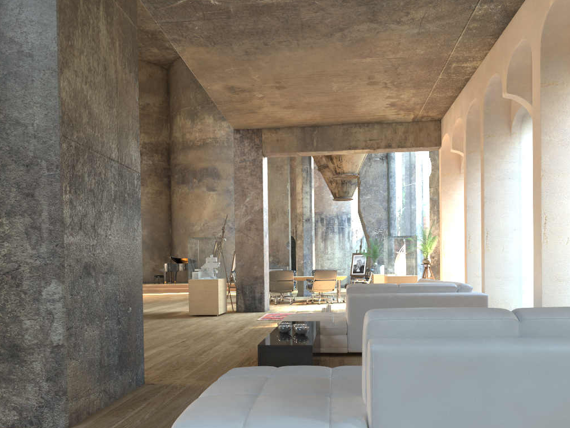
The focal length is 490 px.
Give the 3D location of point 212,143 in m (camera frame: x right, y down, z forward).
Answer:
(-3.55, -3.39, 24.75)

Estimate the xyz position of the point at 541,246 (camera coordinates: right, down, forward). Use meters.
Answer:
(2.69, 0.35, 5.18)

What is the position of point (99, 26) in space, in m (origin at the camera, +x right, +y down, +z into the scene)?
(-1.20, -1.20, 3.37)

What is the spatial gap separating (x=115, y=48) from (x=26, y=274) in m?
1.73

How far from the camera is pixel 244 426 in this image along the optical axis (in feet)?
5.24

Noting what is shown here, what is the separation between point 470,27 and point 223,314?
646 cm

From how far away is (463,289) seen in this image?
485 centimetres

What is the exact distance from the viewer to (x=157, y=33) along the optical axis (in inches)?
921

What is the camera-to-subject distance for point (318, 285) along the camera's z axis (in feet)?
40.3

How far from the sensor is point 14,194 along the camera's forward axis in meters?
2.80

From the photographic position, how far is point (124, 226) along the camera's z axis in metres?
3.54

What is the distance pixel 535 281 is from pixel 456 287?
110 centimetres

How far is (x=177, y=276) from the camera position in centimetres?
2507

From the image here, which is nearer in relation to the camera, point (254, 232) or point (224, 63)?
point (224, 63)

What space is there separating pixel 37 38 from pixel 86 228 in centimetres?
107

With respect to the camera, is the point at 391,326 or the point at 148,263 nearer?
the point at 391,326

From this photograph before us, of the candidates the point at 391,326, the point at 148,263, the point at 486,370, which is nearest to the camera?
the point at 486,370

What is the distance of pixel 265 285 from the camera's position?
10.4 m

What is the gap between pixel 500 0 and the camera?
5896 millimetres

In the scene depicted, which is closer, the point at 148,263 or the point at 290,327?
the point at 290,327

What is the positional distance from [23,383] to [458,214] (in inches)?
354

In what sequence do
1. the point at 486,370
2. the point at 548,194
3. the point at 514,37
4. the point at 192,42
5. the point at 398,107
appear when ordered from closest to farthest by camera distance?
the point at 486,370
the point at 548,194
the point at 514,37
the point at 192,42
the point at 398,107

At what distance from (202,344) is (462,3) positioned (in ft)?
16.1
